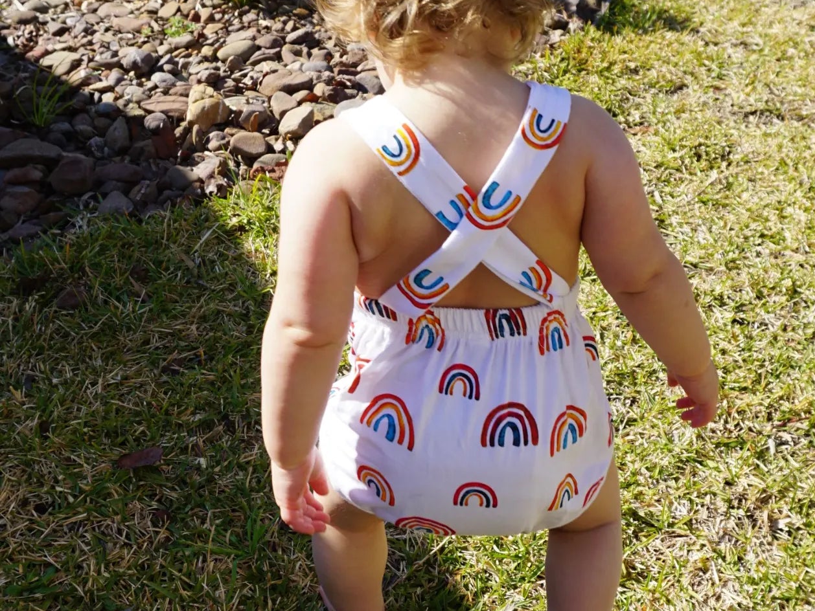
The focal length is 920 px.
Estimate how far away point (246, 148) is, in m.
3.516
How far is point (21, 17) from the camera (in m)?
4.129
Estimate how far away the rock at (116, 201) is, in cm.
325.2
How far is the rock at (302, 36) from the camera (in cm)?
418.0
